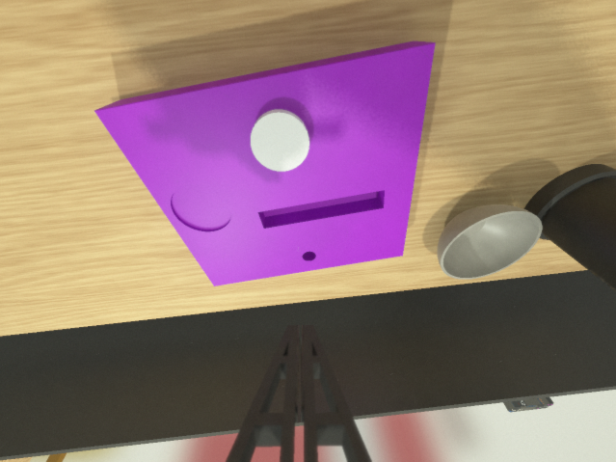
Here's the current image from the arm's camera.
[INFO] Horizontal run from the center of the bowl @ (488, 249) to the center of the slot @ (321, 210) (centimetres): 19 cm
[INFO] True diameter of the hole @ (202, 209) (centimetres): 5 cm
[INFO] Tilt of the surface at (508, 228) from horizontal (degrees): 53 degrees
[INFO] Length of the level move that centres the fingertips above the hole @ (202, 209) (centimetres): 8 cm
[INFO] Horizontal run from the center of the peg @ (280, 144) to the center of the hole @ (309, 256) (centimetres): 12 cm
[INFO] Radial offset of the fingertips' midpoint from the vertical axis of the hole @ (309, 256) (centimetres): 9 cm
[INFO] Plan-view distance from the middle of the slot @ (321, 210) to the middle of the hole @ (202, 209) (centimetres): 10 cm
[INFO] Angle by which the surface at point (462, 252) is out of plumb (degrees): 42 degrees
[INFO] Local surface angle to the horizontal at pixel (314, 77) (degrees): 0 degrees
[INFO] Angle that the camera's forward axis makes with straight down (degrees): 40 degrees
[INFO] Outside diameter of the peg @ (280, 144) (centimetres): 4 cm
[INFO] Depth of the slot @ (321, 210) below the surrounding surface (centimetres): 2 cm
